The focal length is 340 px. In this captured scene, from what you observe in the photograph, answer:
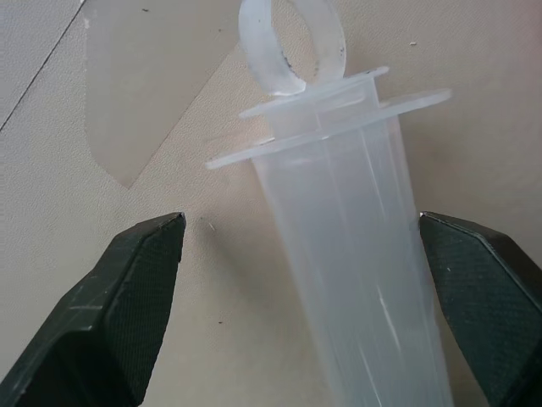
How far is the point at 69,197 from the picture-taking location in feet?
0.36

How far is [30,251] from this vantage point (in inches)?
4.45

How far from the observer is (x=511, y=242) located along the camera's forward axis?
70 millimetres

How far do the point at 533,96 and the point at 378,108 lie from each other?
51 millimetres

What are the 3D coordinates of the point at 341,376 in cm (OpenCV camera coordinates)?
(2.0, 4.8, 9.2)

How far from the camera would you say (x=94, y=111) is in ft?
0.34

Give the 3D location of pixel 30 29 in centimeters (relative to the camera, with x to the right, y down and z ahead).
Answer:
(-7.3, -5.3, 9.9)

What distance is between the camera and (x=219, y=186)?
0.10 meters

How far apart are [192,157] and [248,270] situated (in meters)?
0.04

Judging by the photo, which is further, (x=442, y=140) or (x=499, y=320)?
(x=442, y=140)

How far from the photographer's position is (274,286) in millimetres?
108

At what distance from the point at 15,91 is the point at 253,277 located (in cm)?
9.5

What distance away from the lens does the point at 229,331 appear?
0.11 metres

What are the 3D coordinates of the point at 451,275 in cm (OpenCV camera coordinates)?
(4.3, 1.7, 7.9)

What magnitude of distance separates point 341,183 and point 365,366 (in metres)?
0.05

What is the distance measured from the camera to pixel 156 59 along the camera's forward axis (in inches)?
3.89

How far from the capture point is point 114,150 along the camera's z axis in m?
0.10

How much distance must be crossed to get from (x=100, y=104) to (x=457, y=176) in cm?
11.1

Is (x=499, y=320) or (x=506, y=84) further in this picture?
(x=506, y=84)

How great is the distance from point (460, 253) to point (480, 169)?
3.6 cm
